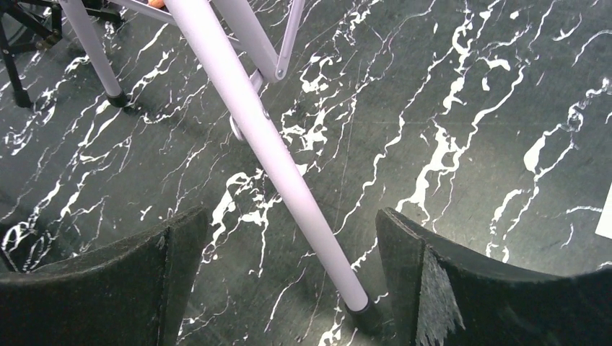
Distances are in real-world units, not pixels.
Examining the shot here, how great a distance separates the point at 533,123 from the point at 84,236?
40.3 centimetres

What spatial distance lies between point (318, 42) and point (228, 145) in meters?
0.131

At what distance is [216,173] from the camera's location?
0.933 ft

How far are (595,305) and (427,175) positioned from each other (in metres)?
0.194

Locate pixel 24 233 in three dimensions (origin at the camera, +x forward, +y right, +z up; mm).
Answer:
(333, -303, -62)

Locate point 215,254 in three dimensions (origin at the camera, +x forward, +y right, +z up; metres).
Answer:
(0.258, -0.075, -0.065)

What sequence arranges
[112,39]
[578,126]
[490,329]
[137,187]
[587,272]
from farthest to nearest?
1. [112,39]
2. [137,187]
3. [578,126]
4. [587,272]
5. [490,329]

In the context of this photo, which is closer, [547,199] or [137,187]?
[547,199]

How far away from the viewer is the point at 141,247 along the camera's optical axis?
0.091m

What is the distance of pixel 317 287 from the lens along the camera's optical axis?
0.739ft

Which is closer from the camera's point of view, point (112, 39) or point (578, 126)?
point (578, 126)

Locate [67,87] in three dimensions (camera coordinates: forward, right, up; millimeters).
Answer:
(397, -307, 114)

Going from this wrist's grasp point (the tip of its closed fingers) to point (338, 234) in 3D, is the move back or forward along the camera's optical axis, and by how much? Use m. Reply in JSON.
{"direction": "forward", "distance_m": 0.084}

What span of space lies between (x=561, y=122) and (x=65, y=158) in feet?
1.550

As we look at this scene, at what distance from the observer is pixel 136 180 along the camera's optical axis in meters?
0.311

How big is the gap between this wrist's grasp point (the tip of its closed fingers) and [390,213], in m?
0.046

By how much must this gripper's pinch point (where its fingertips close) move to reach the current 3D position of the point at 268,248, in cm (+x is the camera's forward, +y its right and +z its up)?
(9.7, -2.2, -3.9)

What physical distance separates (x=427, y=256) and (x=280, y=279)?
166 mm

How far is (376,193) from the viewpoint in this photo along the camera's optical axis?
23.5 cm

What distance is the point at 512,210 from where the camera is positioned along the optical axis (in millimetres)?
205

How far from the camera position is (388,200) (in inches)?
9.09

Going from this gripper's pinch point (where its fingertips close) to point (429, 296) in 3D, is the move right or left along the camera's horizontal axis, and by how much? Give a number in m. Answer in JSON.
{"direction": "right", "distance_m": 0.042}

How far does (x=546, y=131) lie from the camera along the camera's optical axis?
0.704ft

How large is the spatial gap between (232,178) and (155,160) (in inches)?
3.67

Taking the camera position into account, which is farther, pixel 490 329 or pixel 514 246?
pixel 514 246

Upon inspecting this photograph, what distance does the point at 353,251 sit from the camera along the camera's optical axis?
0.226m

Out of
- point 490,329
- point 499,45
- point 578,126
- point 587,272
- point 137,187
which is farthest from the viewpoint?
point 137,187
